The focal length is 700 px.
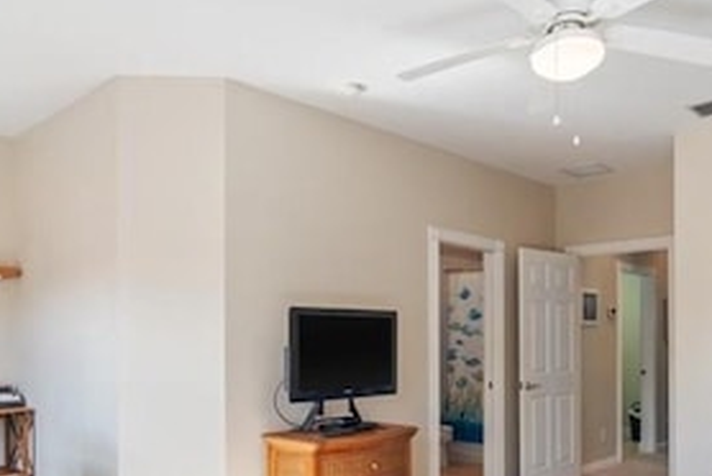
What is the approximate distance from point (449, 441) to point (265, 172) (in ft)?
14.3

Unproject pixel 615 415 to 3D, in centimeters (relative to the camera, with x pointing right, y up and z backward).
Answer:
(269, -184, -683)

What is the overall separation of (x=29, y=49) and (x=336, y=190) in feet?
5.71

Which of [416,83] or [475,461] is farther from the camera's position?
[475,461]

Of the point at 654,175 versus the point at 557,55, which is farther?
the point at 654,175

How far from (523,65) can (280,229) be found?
5.16 feet

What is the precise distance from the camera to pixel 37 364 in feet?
14.8

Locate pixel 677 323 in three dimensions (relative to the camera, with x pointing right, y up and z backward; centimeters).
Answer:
(212, -57, -444)

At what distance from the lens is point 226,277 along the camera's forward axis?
12.4 ft

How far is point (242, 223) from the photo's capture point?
3.90m

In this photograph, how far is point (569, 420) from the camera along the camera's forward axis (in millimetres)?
5841

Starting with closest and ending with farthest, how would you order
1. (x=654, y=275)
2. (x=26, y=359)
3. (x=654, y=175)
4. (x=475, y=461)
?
1. (x=26, y=359)
2. (x=654, y=175)
3. (x=475, y=461)
4. (x=654, y=275)

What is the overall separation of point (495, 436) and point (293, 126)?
2.88m

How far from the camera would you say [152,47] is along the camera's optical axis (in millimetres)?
3574

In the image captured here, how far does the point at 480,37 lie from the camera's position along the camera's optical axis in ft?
11.1

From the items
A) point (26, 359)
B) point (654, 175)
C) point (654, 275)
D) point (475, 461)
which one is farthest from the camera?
point (654, 275)

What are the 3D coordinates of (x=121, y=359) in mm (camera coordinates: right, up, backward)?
(-1224, -660, -3715)

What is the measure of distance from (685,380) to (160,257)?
331cm

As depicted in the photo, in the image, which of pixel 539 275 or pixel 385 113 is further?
pixel 539 275

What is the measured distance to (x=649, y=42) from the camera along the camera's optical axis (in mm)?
2630

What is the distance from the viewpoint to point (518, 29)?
3.32 m

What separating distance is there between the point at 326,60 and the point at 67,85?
4.93 feet

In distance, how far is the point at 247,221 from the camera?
3.93 metres
